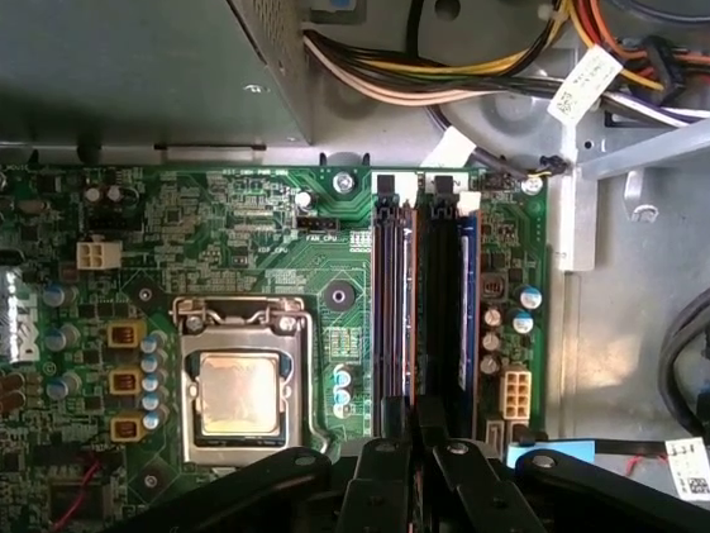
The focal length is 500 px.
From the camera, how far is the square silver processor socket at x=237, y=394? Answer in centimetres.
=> The camera is 19.2 cm from the square silver processor socket at x=237, y=394.
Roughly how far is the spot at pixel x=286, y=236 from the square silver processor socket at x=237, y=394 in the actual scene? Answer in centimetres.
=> That's roughly 6.3 cm.
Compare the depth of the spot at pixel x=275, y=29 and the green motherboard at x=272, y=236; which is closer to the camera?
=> Pretty sure it's the spot at pixel x=275, y=29.
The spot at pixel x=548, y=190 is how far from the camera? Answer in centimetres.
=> Somewhere near 19.5 cm.
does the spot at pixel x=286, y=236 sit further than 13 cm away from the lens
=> Yes.
